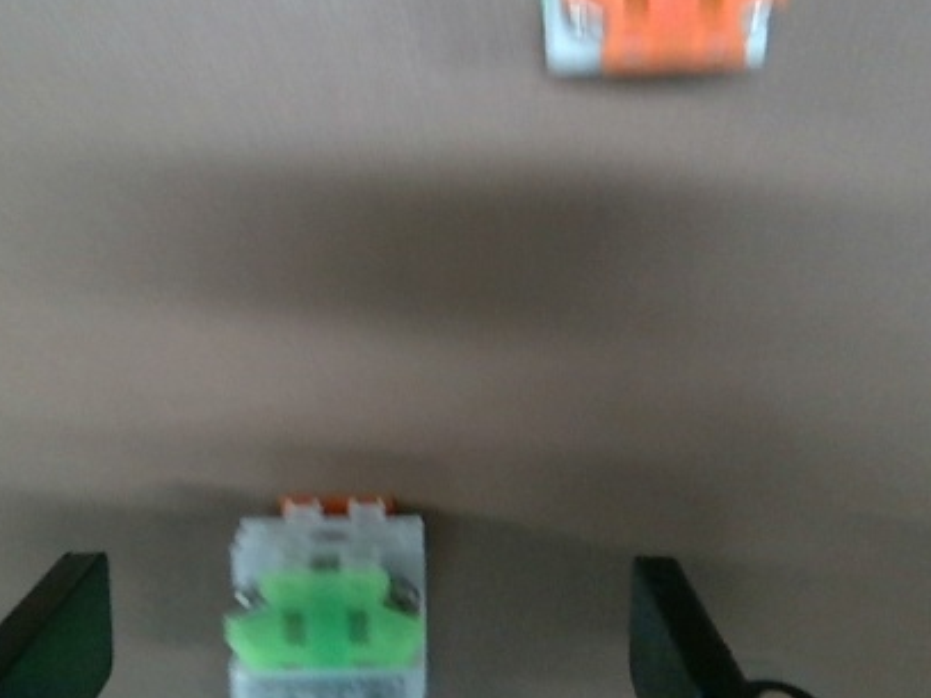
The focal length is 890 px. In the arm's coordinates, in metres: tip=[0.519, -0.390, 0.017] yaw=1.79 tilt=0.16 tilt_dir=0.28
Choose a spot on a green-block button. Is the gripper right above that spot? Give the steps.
Green-block button: pixel (325, 655)
Going straight down, the gripper lands at: (373, 573)
Gap right in the picture ≈ -0.010 m
Gap up in the picture ≈ -0.015 m
Picture right, in the arm's axes = (cos(yaw), sin(yaw)) = (cos(1.79), sin(1.79)) = (-0.217, 0.976)
Picture up, in the arm's axes = (-sin(yaw), cos(yaw)) = (-0.976, -0.217)
Move = gap right × picture right + gap up × picture up = -0.010 × (-0.217, 0.976) + (-0.015) × (-0.976, -0.217) = (0.017, -0.007) m
Target = tip + move = (0.519, -0.390) + (0.017, -0.007) = (0.536, -0.397) m
Length of the move = √(0.017² + (-0.007)²) = 0.018 m
Lined up (within 0.02 m)? 0.018 < 0.02, so yes
